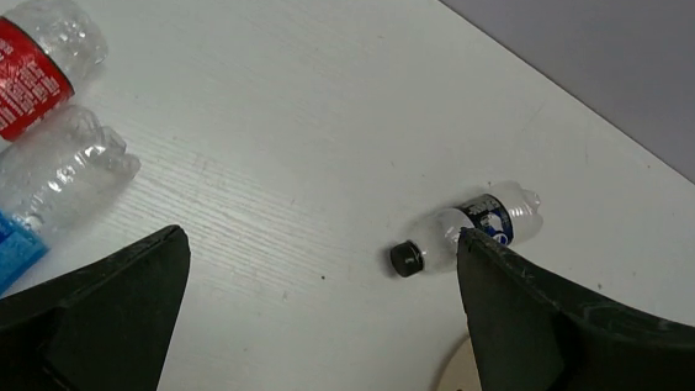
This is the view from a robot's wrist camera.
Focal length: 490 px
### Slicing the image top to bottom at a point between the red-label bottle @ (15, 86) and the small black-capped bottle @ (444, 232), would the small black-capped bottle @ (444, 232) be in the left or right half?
right

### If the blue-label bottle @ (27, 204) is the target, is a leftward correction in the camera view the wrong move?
no

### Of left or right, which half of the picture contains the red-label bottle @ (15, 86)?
left

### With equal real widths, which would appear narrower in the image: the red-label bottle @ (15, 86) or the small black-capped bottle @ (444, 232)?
the small black-capped bottle

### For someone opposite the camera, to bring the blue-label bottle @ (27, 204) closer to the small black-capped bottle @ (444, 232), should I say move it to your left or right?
left

